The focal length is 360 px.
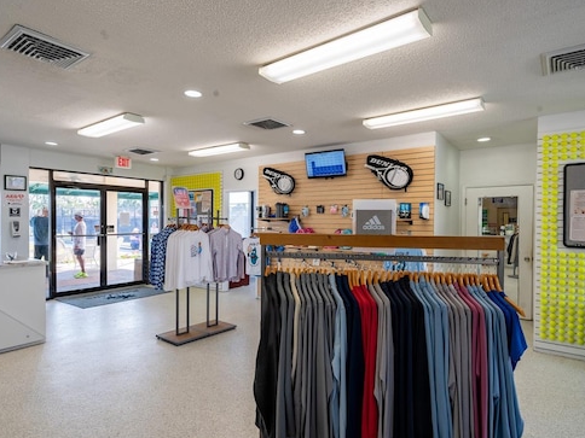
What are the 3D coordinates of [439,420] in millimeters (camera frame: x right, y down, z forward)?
(619, 850, 1505)

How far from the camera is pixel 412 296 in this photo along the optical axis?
162cm

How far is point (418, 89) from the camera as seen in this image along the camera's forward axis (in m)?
3.61

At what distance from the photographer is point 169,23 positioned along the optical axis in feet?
7.93

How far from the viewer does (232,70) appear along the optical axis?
3162mm

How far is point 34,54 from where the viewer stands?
283 cm

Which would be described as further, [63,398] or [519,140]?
[519,140]

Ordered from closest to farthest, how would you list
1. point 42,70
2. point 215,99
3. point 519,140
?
point 42,70, point 215,99, point 519,140

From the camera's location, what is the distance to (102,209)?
319 inches

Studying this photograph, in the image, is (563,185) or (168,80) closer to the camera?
(168,80)

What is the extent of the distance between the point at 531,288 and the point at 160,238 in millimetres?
5860

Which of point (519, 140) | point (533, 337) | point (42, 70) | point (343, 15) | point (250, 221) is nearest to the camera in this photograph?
point (343, 15)

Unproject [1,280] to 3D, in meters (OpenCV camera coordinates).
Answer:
(-3.50, 0.74, 4.34)

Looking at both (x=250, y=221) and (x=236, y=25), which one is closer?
(x=236, y=25)

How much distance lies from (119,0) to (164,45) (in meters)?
0.55

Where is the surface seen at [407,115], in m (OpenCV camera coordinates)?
(1.40, -1.26, 4.37)

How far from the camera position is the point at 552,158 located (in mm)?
4364

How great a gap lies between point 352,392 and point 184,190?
12.9ft

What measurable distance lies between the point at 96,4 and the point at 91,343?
4.04 m

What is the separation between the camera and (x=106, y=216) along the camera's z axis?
820 cm

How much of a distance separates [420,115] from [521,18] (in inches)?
78.9

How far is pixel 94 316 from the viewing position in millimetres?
5919

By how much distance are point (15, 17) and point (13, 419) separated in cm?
299
